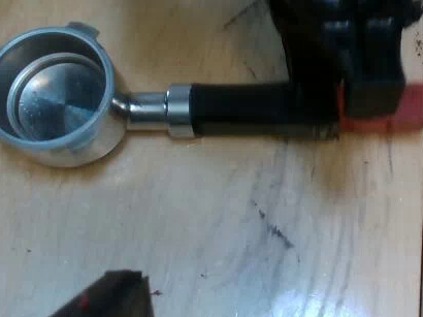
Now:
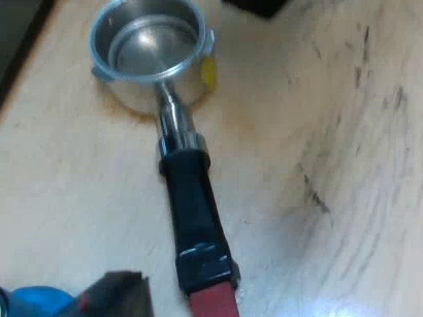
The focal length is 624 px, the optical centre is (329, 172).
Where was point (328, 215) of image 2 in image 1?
[292, 250]
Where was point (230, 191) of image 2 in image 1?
[180, 243]
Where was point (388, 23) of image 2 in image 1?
hidden
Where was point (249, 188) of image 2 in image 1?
[200, 235]
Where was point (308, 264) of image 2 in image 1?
[280, 310]
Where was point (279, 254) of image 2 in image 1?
[245, 304]
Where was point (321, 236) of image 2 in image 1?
[288, 276]
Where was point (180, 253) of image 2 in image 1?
out of view
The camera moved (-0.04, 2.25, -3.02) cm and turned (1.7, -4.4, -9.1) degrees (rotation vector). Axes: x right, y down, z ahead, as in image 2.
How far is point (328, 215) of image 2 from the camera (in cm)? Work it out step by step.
Match in image 1: (292, 250)
Lens distortion: small
Without the rotation = (292, 250) rotated by (-1.7, 4.4, 9.1) degrees = (326, 266)
Parallax in y = 266 − 215 = 51 px
Pixels from centre = 266 − 172 = 94 px
Depth = (focal length × move down − pixels from centre × move ahead) ÷ parallax = (624 × 2.25 − 94 × (-3.02)) ÷ 51 = (1404 − (-283.88)) ÷ 51 = 1687.88 ÷ 51 = 33.1 cm
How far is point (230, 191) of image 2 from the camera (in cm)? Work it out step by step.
Match in image 1: (180, 243)
Lens distortion: small
Without the rotation = (180, 243) rotated by (-1.7, 4.4, 9.1) degrees = (219, 240)
Parallax in y = 240 − 191 = 49 px
Pixels from centre = 240 − 172 = 68 px
Depth = (focal length × move down − pixels from centre × move ahead) ÷ parallax = (624 × 2.25 − 68 × (-3.02)) ÷ 49 = (1404 − (-205.36)) ÷ 49 = 1609.36 ÷ 49 = 32.8 cm
